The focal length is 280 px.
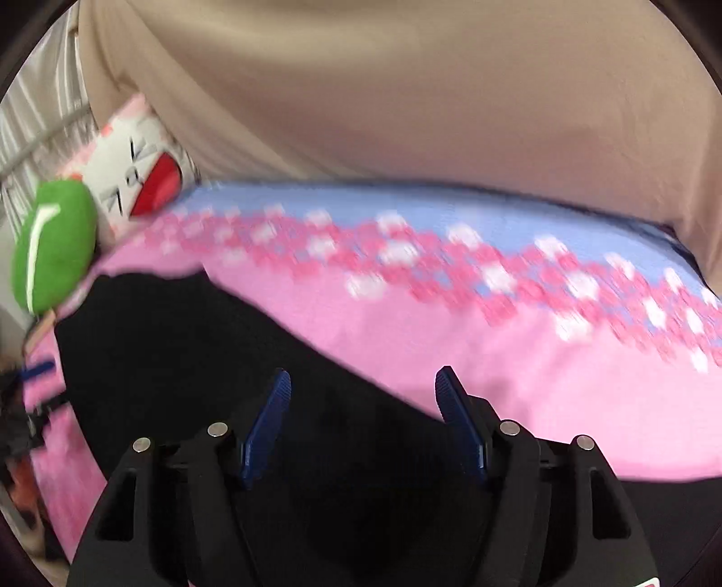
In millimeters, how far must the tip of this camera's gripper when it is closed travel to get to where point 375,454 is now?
51

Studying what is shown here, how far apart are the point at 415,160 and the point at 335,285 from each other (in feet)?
0.537

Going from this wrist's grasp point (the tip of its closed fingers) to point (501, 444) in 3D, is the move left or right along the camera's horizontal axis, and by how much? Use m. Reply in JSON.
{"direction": "right", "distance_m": 0.040}

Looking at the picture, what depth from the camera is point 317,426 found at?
16.0 centimetres

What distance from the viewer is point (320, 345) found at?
215 millimetres

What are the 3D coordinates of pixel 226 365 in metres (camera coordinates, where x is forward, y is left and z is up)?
(0.201, 0.108, -0.049)

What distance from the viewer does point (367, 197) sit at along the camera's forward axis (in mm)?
372

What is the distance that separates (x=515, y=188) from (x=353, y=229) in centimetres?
20.0

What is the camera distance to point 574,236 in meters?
0.245

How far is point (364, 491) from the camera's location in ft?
0.420

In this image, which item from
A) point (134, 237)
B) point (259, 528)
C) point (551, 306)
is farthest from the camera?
point (134, 237)

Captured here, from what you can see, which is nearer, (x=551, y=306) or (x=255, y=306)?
(x=551, y=306)

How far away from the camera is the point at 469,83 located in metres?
0.167

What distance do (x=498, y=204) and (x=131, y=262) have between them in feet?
2.185

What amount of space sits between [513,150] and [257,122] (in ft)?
0.994

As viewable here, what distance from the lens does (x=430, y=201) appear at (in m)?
0.334

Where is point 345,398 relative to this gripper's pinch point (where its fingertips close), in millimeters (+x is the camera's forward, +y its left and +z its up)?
(44, 12, -24)

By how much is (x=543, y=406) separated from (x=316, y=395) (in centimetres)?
15.1

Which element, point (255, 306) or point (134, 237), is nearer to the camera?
point (255, 306)

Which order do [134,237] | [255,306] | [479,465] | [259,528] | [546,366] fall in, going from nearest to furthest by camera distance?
[479,465] → [259,528] → [546,366] → [255,306] → [134,237]

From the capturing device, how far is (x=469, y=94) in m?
0.176

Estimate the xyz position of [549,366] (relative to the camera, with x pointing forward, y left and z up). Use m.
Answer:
(0.163, -0.131, -0.044)

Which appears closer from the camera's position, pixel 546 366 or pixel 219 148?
pixel 546 366

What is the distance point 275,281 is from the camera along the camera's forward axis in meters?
0.285

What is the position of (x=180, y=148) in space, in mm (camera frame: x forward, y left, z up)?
(401, 360, 308)

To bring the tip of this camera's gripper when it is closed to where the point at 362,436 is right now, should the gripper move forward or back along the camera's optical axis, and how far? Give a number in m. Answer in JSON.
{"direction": "forward", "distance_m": 0.023}

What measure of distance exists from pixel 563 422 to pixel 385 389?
12.4 cm
